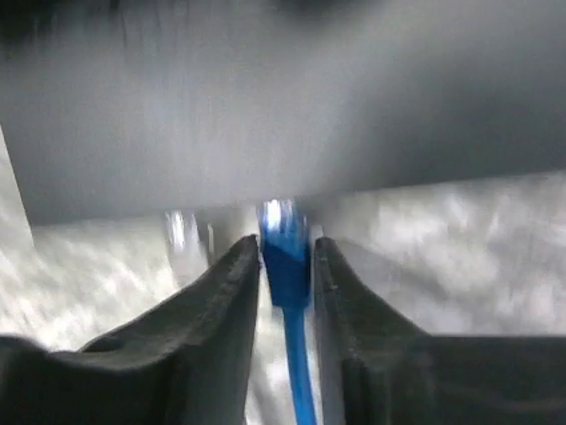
point (27, 87) depth: 136 millimetres
point (522, 139) z distance from camera: 111 millimetres
estimated depth of point (389, 127): 115 millimetres
distance from camera to point (260, 384): 179 millimetres
depth of point (317, 244): 134 millimetres
distance from point (389, 127) to point (522, 139): 29 millimetres
point (88, 79) camera range: 131 millimetres
depth of point (441, 257): 150 millimetres
